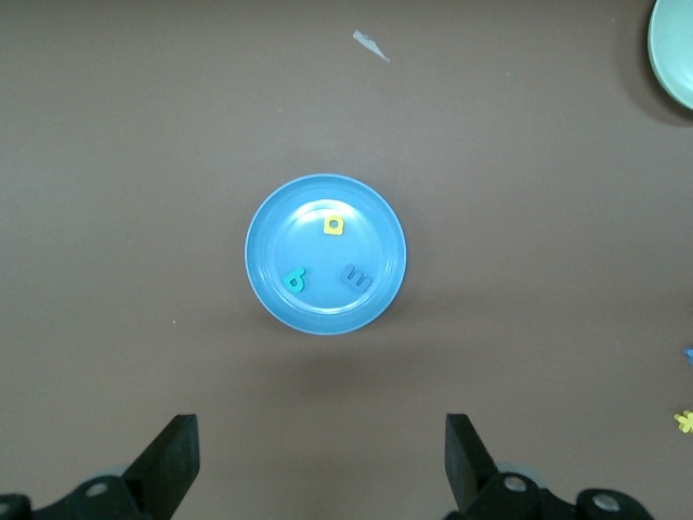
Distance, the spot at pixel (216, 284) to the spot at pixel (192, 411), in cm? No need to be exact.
18
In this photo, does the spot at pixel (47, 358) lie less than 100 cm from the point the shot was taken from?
Yes.
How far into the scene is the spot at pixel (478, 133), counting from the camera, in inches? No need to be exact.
21
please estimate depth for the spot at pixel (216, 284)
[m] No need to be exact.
0.54
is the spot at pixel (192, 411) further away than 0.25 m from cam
Yes.
